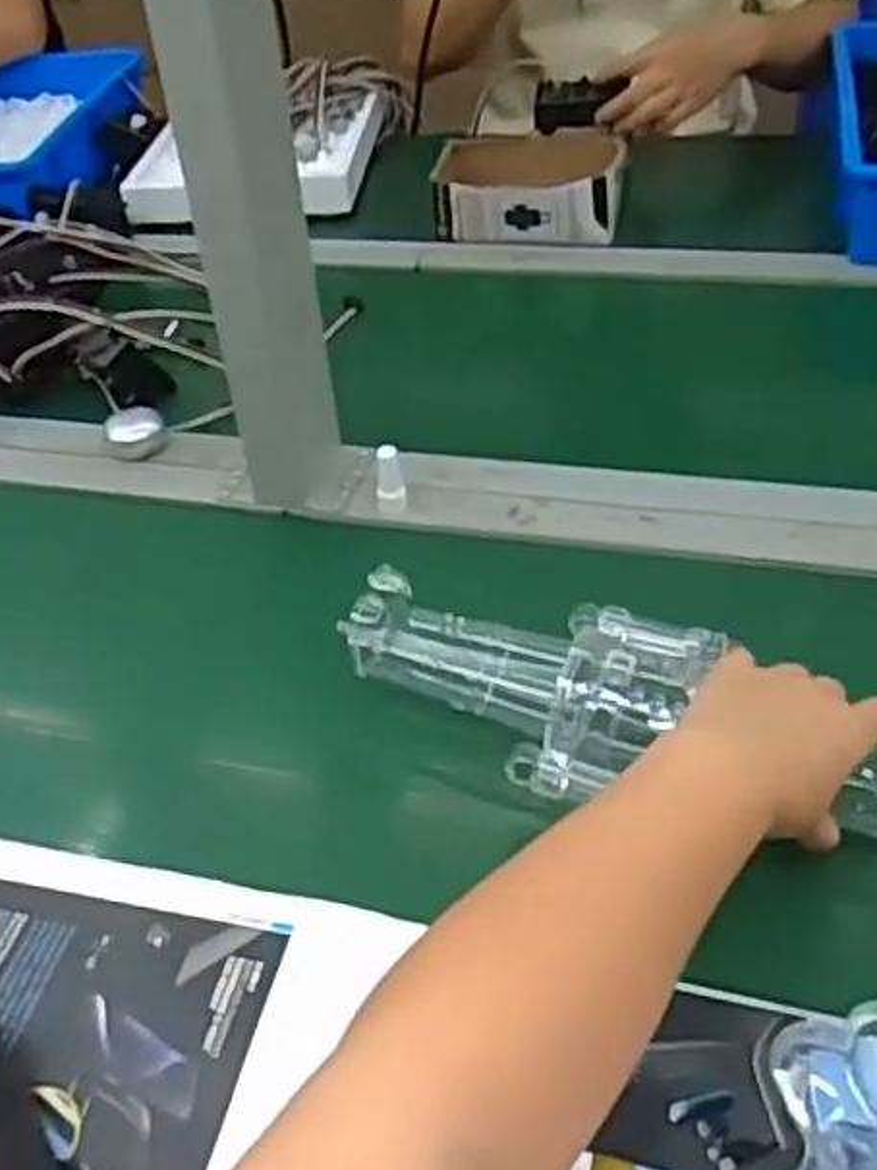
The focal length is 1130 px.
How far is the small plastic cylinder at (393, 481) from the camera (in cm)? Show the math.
Edge pixels: (390, 443), (391, 512)
Real size ≈ 4.8 cm
Size in pixels = √((391 − 390)² + (512 − 443)²) = 69 px
Distance = focal length × real size / size in pixels = 1130 × 4.8 / 69 = 78.6 cm
